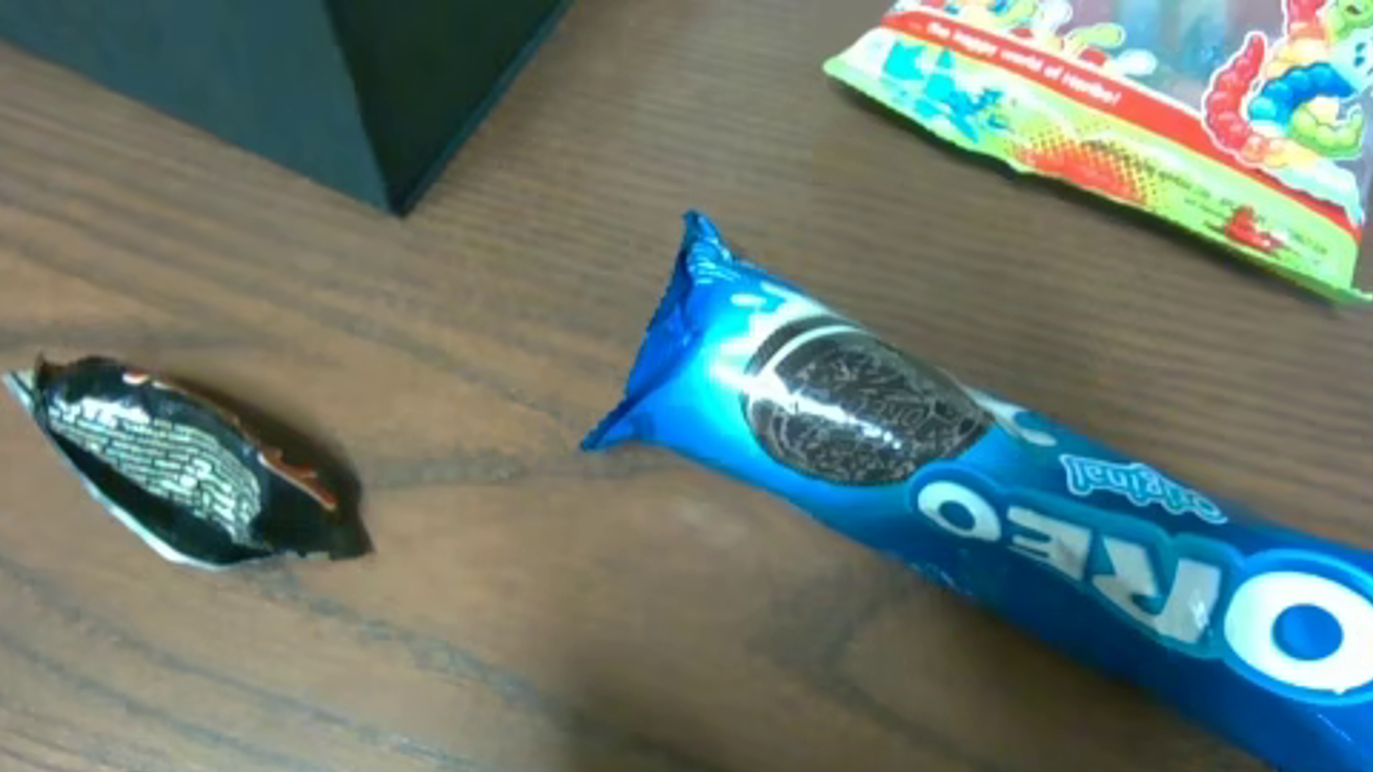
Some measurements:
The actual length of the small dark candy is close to 3.3 in.
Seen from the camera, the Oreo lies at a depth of 6.6 in.
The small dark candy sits 7.5 in from the camera.
